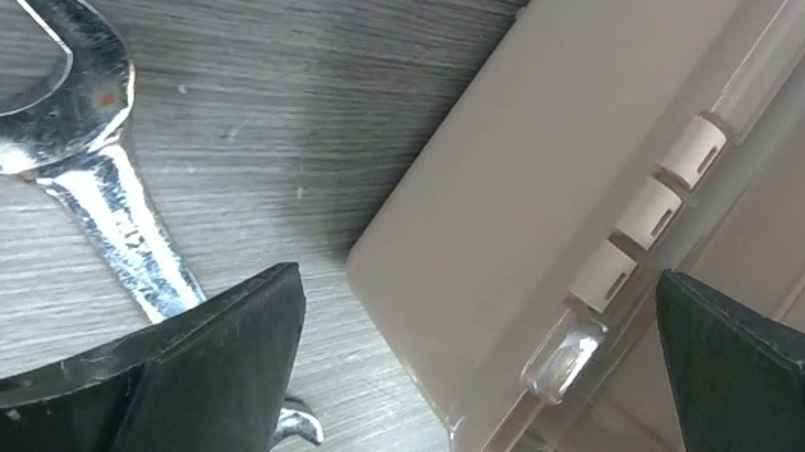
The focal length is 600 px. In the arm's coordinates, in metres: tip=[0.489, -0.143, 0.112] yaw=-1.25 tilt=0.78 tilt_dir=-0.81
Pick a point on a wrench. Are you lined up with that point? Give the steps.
Wrench: pixel (66, 143)
Where the gripper would land if it went straight down: (306, 147)
Gap right in the image ~ -0.066 m
Gap up in the image ~ 0.025 m
Image right, in the arm's axes = (cos(yaw), sin(yaw)) = (cos(-1.25), sin(-1.25)) = (0.315, -0.949)
Image up, in the arm's axes = (-sin(yaw), cos(yaw)) = (0.949, 0.315)
Move = gap right * image right + gap up * image up = -0.066 * (0.315, -0.949) + 0.025 * (0.949, 0.315) = (0.003, 0.071) m
Target = tip + move = (0.489, -0.143) + (0.003, 0.071) = (0.492, -0.072) m
Length of the move = sqrt(0.003**2 + 0.071**2) = 0.071 m
Lined up (within 0.02 m)? 0.071 >= 0.02, so no
